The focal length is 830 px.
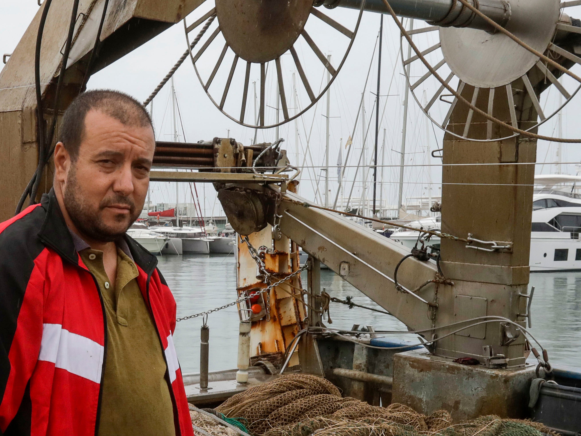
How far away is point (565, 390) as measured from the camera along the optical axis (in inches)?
235

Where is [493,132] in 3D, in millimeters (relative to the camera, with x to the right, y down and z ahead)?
(1440, -605, 6534)

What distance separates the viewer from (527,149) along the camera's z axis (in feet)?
21.5

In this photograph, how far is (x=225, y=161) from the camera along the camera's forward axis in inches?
349

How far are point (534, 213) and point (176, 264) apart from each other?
18935 mm

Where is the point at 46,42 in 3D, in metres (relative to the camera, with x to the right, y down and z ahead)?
(-1.08, -0.78, 3.61)

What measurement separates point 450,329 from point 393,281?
80 centimetres

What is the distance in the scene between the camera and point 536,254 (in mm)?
46824

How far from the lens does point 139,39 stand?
336 centimetres

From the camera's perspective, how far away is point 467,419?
6.32 meters

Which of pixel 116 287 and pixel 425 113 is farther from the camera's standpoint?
pixel 425 113

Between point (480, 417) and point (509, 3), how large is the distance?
2588 millimetres

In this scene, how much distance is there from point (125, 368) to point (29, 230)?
343 mm

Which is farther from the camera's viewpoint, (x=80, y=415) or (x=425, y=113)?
(x=425, y=113)

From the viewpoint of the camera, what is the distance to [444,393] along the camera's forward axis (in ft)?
21.1

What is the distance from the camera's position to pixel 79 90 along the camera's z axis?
3.57 metres

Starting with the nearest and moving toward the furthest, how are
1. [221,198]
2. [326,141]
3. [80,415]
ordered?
1. [80,415]
2. [221,198]
3. [326,141]

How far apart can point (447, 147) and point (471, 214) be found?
569 mm

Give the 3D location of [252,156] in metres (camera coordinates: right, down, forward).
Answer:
(-0.43, -0.65, 8.96)

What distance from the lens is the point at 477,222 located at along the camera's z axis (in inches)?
265

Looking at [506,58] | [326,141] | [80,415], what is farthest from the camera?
[326,141]

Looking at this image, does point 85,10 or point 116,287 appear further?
point 85,10

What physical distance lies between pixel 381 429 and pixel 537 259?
44.4 metres
